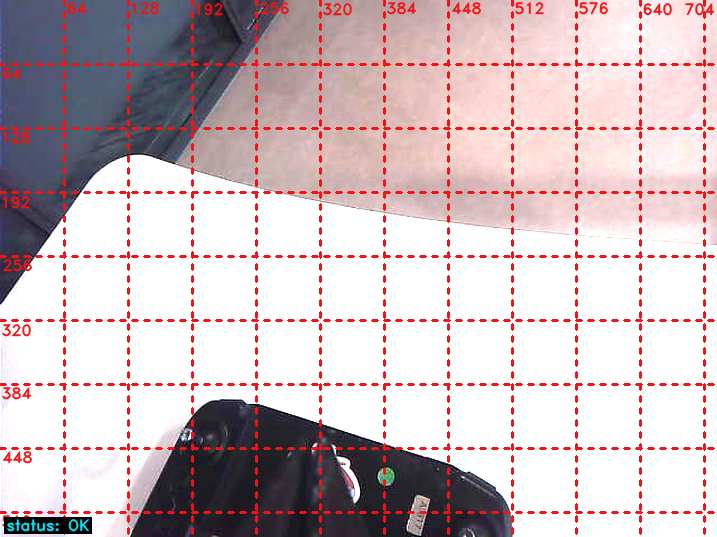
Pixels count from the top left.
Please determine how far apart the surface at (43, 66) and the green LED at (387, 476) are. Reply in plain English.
The distance separating the surface at (43, 66) and the green LED at (387, 476) is roughly 1392 millimetres.
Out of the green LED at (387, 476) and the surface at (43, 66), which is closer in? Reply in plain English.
Comparing the green LED at (387, 476) with the surface at (43, 66), the nearer to the camera is the green LED at (387, 476).
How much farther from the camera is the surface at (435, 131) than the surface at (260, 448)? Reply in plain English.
Along the optical axis, the surface at (435, 131) is offset behind the surface at (260, 448) by 1097 millimetres.
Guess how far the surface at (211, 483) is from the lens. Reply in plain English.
The range from the camera to the surface at (211, 483) is 309 millimetres.
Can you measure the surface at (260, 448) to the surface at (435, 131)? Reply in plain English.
The vector from the surface at (260, 448) to the surface at (435, 131) has a length of 1230 millimetres.
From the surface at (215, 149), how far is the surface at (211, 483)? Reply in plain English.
The direct distance between the surface at (215, 149) and the surface at (211, 483) works out to 1448 millimetres.
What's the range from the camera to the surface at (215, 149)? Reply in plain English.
The surface at (215, 149) is at a depth of 1613 millimetres.
